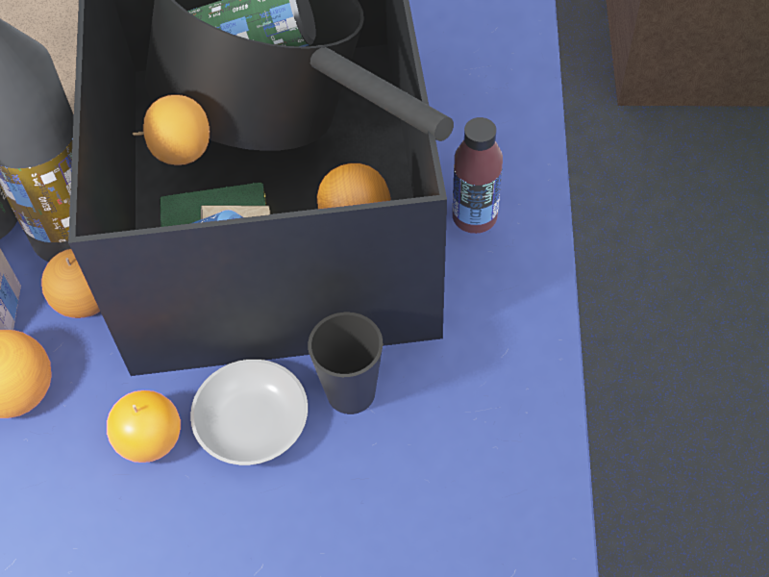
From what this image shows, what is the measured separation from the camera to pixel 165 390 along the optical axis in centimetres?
104.3

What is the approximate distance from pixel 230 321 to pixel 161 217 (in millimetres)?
184

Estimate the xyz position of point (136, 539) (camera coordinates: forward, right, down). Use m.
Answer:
(0.964, -0.216, 0.219)

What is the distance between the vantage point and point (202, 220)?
974 millimetres

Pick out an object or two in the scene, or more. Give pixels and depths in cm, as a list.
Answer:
- pot (271, 77): 101.2 cm
- cup (347, 354): 102.2 cm

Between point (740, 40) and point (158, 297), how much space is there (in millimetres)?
1639

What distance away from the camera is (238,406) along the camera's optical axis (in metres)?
1.027

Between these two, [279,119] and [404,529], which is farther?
[279,119]

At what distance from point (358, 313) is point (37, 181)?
319 mm

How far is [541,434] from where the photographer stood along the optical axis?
100.8 centimetres

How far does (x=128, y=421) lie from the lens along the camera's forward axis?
0.962m

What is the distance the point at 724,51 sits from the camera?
2241 millimetres

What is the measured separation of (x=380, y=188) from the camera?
1001 millimetres

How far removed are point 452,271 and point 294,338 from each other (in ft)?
0.593

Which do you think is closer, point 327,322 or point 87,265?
point 87,265

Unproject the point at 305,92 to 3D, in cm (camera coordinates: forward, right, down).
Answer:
(104.0, -7.5, -18.4)

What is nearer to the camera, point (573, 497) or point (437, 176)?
point (437, 176)

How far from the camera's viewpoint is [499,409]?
1.023 meters
